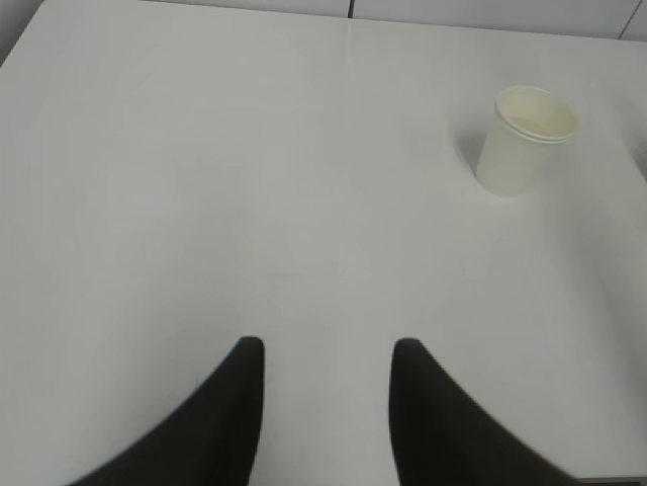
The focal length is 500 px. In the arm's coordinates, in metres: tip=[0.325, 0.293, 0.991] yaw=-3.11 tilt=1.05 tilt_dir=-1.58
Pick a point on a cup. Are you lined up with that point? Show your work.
Cup: pixel (525, 140)
Spot straight below the gripper: below the picture
Gap right in the picture ≈ 0.180 m
Gap up in the picture ≈ 0.276 m
Picture right, in the arm's axes = (cos(yaw), sin(yaw)) = (cos(-3.11), sin(-3.11)) = (-1.000, -0.032)
Picture up, in the arm's axes = (-sin(yaw), cos(yaw)) = (0.032, -1.000)
Move = gap right · picture right + gap up · picture up = 0.180 · (-1.000, -0.032) + 0.276 · (0.032, -1.000) = (-0.171, -0.282) m
Goal = tip + move = (0.325, 0.293) + (-0.171, -0.282) = (0.154, 0.011) m
Distance to move = √((-0.171)² + (-0.282)²) = 0.330 m
Lined up (within 0.02 m)? 0.330 ≥ 0.02, so no
